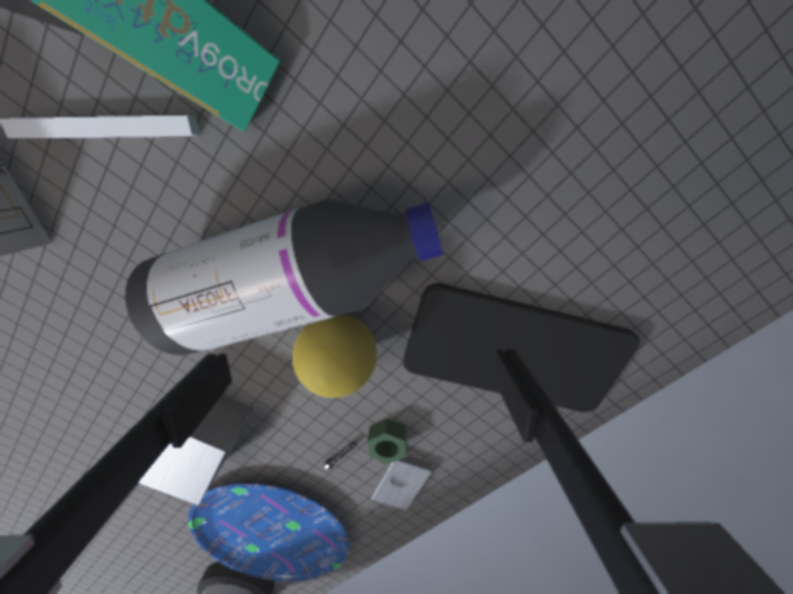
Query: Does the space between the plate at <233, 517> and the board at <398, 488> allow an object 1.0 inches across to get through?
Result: Yep.
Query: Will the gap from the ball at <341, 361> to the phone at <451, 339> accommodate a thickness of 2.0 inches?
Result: Nope.
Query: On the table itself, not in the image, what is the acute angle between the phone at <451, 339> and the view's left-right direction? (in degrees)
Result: 13
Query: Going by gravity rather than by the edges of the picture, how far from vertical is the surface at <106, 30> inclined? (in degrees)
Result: 62
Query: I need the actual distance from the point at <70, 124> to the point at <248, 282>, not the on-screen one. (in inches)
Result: 5.9
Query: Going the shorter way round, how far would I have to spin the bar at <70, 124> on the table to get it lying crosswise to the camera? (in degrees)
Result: 1
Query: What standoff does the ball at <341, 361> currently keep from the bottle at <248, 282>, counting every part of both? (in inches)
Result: 0.2
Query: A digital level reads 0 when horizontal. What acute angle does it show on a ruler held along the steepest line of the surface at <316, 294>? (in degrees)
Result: 14
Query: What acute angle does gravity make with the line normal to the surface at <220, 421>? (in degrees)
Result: 90
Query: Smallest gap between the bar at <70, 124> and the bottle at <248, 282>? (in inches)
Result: 2.3
